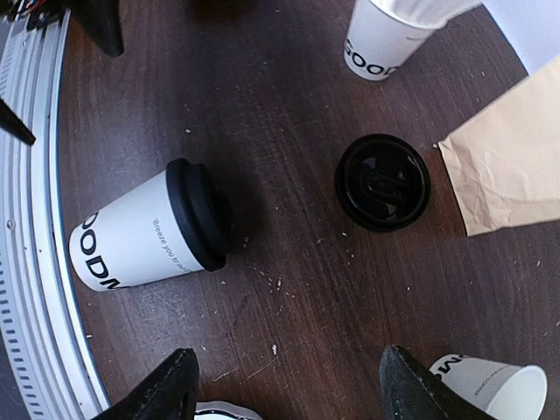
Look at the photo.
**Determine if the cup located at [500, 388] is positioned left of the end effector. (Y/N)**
N

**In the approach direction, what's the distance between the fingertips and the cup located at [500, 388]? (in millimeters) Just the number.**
25

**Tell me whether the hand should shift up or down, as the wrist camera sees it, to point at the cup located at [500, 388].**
down

